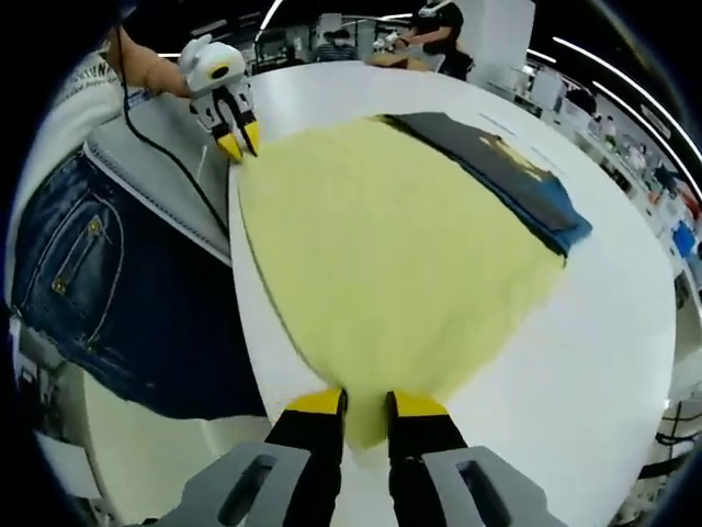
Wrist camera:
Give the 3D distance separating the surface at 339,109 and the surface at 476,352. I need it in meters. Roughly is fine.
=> ~0.42 m.
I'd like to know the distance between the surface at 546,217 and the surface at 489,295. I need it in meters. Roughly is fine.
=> ~0.16 m.
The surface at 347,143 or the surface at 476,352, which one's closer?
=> The surface at 476,352.
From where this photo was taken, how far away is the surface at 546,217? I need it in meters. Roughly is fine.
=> ~0.19 m.
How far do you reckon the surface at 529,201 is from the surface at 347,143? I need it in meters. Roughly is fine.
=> ~0.23 m.
